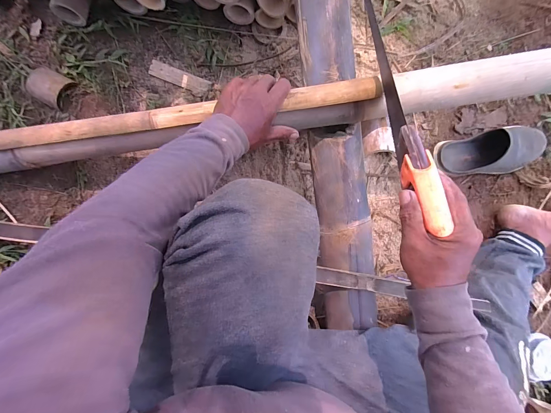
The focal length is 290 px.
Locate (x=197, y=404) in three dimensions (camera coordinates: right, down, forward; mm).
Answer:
(-55, 140, 203)

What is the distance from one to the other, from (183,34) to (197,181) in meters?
0.512

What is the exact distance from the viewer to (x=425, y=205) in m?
0.318

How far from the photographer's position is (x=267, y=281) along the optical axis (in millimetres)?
247

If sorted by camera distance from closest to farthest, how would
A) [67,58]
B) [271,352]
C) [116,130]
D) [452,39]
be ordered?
[271,352]
[116,130]
[67,58]
[452,39]

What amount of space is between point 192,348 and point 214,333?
0.095 ft

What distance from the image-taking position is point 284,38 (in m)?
0.701

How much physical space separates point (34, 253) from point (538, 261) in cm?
80.2

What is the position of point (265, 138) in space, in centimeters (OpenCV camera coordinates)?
(-1.6, -10.6, 44.9)

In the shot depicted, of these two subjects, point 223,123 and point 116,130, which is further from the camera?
point 116,130

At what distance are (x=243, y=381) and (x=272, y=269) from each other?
0.408 feet

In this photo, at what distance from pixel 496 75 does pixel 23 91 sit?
2.906 ft

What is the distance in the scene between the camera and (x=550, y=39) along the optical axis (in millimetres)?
792

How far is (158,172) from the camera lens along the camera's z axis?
29.0 centimetres

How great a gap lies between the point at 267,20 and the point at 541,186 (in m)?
0.761

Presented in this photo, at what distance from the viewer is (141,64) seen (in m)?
0.643

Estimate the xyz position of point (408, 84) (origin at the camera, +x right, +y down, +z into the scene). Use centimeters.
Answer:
(20.5, -18.9, 44.5)

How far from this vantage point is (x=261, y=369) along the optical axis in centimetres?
28.4

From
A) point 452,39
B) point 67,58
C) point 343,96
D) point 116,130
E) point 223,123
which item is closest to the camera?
point 223,123

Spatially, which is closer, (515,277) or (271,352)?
(271,352)

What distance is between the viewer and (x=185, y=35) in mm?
663

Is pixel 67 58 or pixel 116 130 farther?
pixel 67 58

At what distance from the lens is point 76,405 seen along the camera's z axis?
0.136 meters
